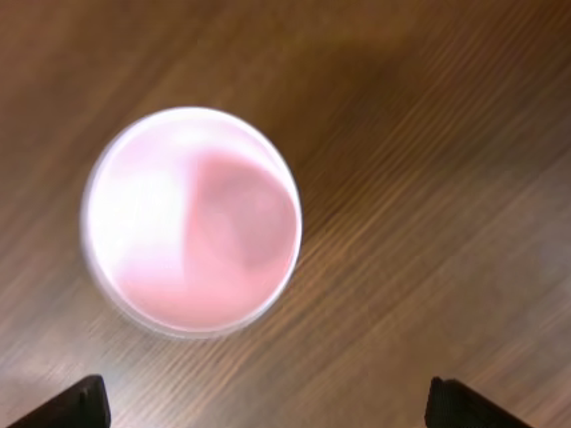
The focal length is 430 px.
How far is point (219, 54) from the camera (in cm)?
22.8
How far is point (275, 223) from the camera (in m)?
0.221
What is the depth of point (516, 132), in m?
0.206
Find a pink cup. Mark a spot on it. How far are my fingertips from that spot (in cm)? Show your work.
Where the fingertips would meet: at (278, 397), depth ≈ 9.5 cm
Pink cup: at (192, 224), depth ≈ 22.6 cm
Ahead = object depth - fingertip depth = 22.6 - 9.5 = 13.1 cm
Right of the fingertips ≈ -4.5 cm
Down from the fingertips ≈ -4.2 cm
Distance = sqrt(ahead^2 + right^2 + down^2) = sqrt(13.1^2 + (-4.5)^2 + (-4.2)^2) = 14.5 cm
